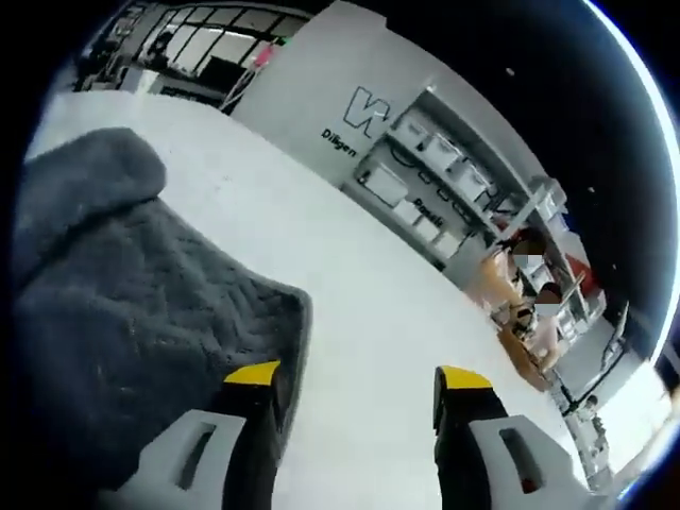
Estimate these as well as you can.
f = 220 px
The spot at (408, 227) lies at roughly seven feet from the camera.
Straight-line distance, the spot at (241, 338) to the spot at (408, 227): seven feet.
Comparing the spot at (241, 338) with the spot at (513, 183), the object at greater depth is the spot at (513, 183).
The real-world distance between the spot at (446, 260) and the spot at (231, 412) is approximately seven feet.
